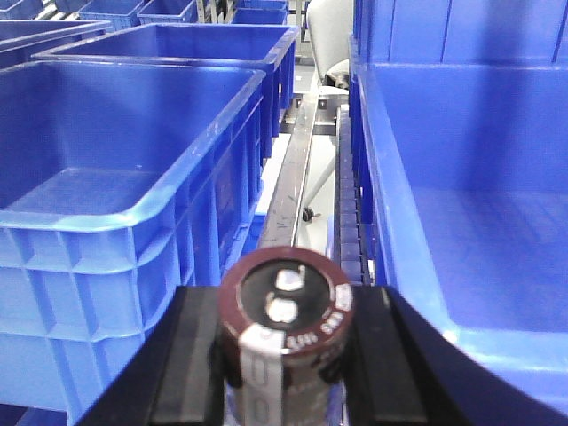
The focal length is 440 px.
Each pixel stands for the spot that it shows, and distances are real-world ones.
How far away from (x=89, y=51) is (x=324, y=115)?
1.710 feet

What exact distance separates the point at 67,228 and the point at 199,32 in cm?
84.0

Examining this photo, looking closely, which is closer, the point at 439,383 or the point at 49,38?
the point at 439,383

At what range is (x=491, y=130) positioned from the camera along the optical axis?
1.804 ft

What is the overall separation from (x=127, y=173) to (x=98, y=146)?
54mm

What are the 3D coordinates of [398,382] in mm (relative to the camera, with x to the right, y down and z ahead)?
(21, 34, 81)

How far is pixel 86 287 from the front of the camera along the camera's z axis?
0.772 feet

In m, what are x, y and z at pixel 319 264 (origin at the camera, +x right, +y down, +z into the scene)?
(0.008, 0.015, 0.100)

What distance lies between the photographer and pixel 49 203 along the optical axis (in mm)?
556

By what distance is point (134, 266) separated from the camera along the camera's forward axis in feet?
0.753

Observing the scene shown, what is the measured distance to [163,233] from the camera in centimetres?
25.5

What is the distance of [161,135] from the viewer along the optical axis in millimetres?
619

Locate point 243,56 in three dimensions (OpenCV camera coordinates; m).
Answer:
(-0.091, -0.311, 0.968)

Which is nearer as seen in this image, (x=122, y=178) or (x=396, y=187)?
(x=396, y=187)

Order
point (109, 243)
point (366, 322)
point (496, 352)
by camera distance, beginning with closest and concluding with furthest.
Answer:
1. point (366, 322)
2. point (496, 352)
3. point (109, 243)

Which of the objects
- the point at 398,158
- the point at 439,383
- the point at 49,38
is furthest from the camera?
the point at 49,38

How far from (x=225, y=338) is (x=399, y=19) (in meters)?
0.521

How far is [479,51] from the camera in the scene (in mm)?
528

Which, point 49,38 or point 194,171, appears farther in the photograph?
point 49,38

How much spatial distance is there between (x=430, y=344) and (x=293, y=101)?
3.237 feet

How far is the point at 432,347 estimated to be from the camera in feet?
0.270

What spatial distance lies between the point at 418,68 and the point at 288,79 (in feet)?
1.241

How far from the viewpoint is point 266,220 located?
50.0 cm
